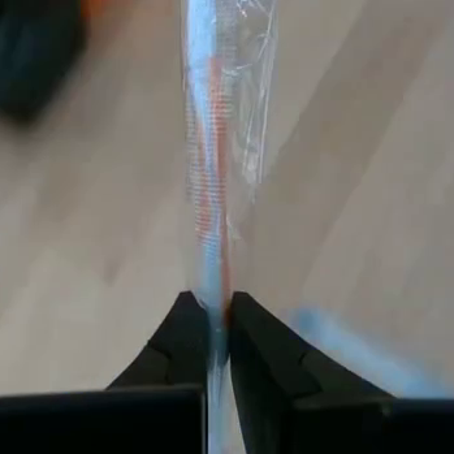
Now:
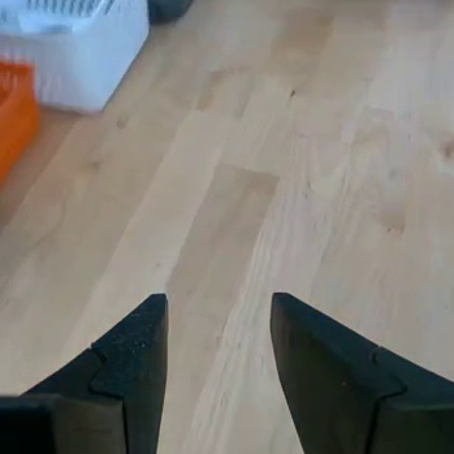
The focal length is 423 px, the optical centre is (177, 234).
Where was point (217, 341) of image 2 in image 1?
[353, 189]
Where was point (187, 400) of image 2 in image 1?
[312, 245]
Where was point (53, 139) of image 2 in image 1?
out of view
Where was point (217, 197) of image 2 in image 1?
[371, 24]
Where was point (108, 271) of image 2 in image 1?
[231, 99]
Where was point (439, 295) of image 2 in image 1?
out of view
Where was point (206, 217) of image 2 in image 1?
[353, 48]
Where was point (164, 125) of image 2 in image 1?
out of view
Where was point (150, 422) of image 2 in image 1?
on the gripper
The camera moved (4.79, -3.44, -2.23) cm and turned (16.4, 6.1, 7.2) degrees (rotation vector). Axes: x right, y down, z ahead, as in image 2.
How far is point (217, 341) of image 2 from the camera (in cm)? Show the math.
In image 1: (353, 189)
Lens distortion: small
Without the rotation = (353, 189) rotated by (-16.4, -6.1, -7.2) degrees = (303, 292)
Disparity in x = 303 − 217 = 86 px
Pixels from centre = 303 − 177 = 126 px
Depth = (focal length × move right − pixels from centre × move ahead) ÷ disparity = (423 × 4.79 − 126 × (-2.23)) ÷ 86 = (2026.17 − (-280.98)) ÷ 86 = 2307.15 ÷ 86 = 26.8 cm
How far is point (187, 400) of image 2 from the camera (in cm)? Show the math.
In image 1: (312, 245)
Lens distortion: small
Without the rotation = (312, 245) rotated by (-16.4, -6.1, -7.2) degrees = (276, 353)
Disparity in x = 276 − 187 = 89 px
Pixels from centre = 276 − 177 = 99 px
Depth = (focal length × move right − pixels from centre × move ahead) ÷ disparity = (423 × 4.79 − 99 × (-2.23)) ÷ 89 = (2026.17 − (-220.77)) ÷ 89 = 2246.94 ÷ 89 = 25.2 cm
